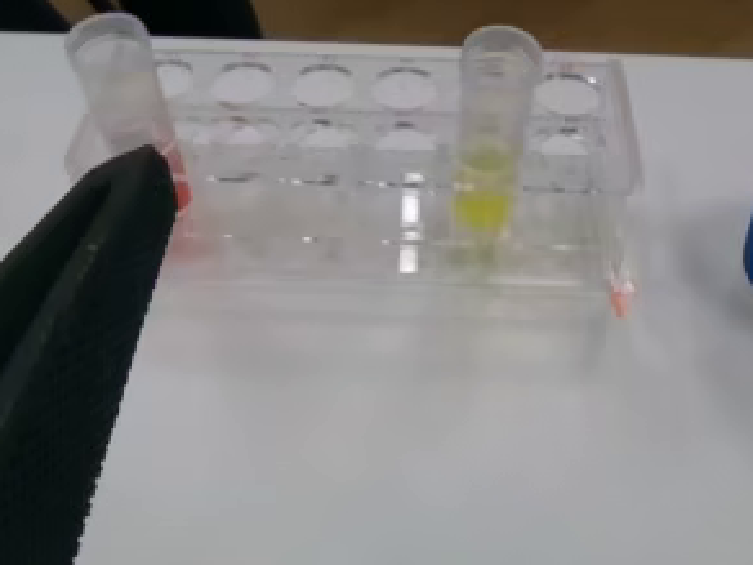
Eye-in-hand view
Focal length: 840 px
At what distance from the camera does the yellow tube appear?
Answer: 13.2 in.
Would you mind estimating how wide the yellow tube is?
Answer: 1.0 in.
